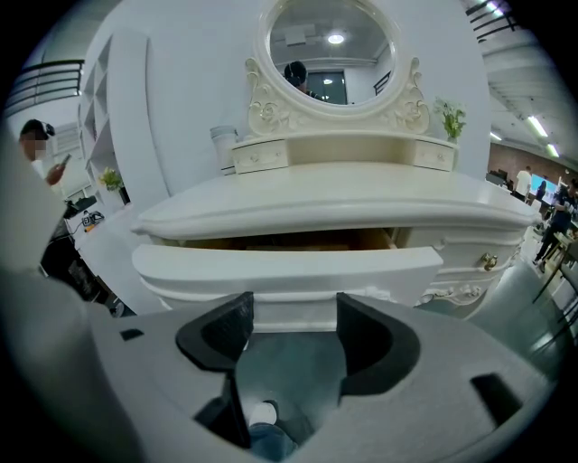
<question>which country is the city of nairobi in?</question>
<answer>nairobi is in kenya.</answer>
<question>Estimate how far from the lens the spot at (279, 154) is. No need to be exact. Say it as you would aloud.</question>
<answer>thirty-six centimetres</answer>
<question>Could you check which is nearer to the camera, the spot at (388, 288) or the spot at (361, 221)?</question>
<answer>the spot at (388, 288)</answer>
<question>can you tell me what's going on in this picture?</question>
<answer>a gripper is in front of a white vanity with a mirror and a partly open drawer, in a large indoor space with a few people in the background.</answer>
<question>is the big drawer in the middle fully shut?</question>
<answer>no, it's partly open</answer>
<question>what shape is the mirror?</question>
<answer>round or oval</answer>
